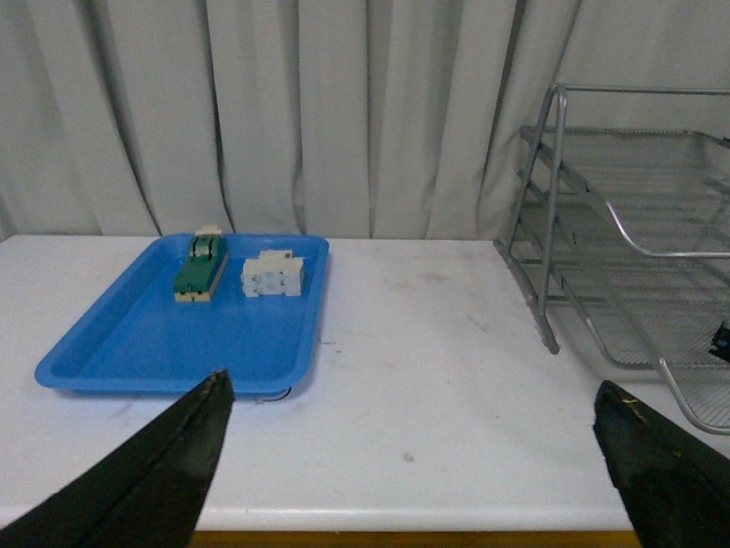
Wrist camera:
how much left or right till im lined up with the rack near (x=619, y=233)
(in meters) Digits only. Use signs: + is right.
0.211

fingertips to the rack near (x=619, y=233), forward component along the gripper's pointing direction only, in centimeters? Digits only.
27.9

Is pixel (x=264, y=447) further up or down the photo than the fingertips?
down

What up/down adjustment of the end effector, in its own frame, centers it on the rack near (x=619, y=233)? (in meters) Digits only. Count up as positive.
-0.090

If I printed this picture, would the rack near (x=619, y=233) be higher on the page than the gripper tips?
yes

